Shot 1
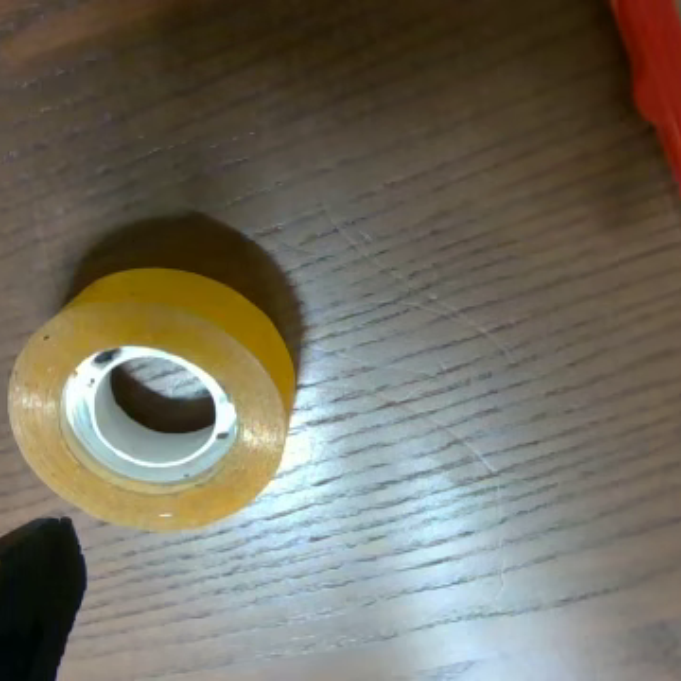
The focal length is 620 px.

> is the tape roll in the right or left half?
Left
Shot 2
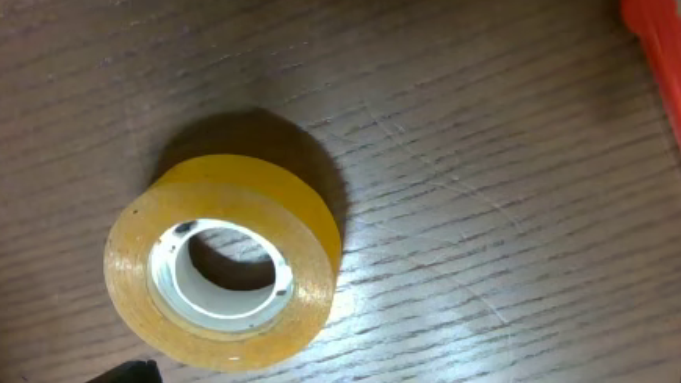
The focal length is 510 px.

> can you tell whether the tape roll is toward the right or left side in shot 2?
Left
